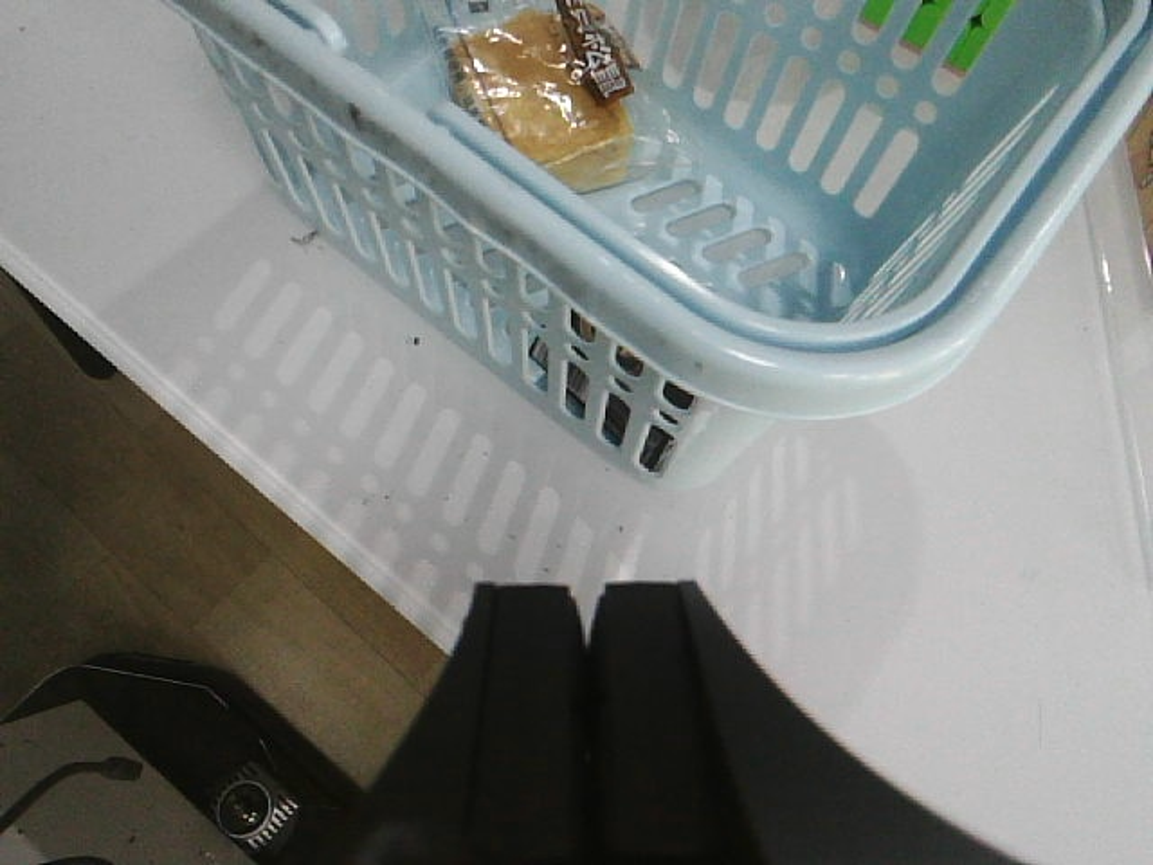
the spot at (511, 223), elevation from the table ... 7.2 inches.
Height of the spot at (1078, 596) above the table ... 0.0 inches.
